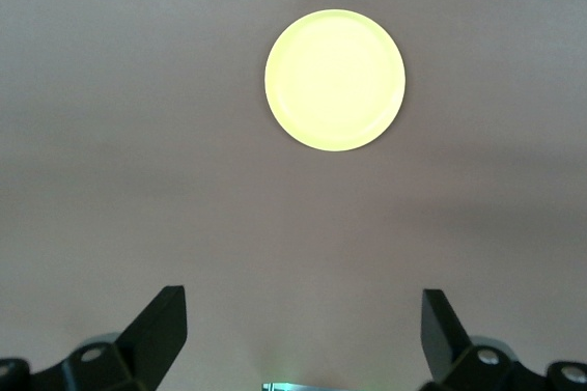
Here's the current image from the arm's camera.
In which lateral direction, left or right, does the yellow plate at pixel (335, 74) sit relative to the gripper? right
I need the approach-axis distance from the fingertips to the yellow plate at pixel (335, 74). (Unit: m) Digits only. 0.396
